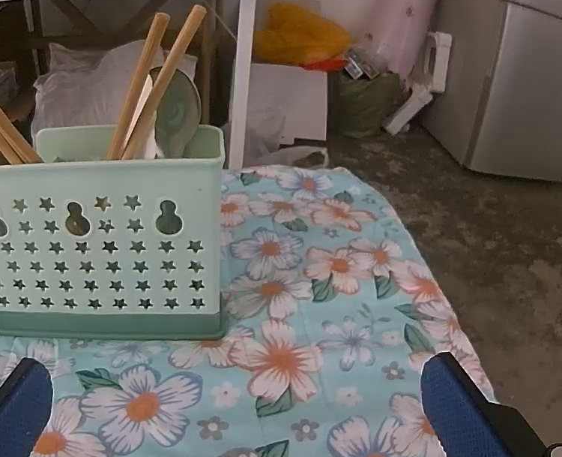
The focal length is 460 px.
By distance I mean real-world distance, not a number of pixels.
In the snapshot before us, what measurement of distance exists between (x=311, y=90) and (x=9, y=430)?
1754 millimetres

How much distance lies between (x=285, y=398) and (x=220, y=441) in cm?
5.5

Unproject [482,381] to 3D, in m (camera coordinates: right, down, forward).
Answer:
(0.163, 0.120, 0.330)

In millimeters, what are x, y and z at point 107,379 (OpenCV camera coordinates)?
(-111, 98, 273)

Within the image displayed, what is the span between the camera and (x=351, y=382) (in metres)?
0.312

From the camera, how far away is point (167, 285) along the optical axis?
12.14 inches

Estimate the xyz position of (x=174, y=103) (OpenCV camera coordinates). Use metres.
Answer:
(-0.063, -0.076, 0.267)

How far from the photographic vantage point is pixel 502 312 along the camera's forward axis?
1.159 m

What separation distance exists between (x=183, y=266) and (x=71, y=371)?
10.7 centimetres

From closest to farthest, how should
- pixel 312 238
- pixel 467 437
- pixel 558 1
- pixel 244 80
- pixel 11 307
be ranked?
pixel 467 437, pixel 11 307, pixel 312 238, pixel 244 80, pixel 558 1

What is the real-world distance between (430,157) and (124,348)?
1843 millimetres

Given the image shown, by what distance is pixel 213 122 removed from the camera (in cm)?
167.3

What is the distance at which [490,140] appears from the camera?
1.732m

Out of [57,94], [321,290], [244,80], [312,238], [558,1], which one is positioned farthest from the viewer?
[558,1]

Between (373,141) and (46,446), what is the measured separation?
6.345ft

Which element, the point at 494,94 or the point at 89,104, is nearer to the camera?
the point at 89,104

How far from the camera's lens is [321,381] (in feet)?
1.007

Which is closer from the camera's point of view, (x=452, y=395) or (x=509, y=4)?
(x=452, y=395)

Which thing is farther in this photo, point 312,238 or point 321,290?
point 312,238

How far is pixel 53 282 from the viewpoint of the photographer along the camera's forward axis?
0.291 m

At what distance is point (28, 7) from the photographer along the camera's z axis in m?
1.713

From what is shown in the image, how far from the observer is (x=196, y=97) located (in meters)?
0.287

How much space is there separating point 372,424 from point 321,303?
115mm
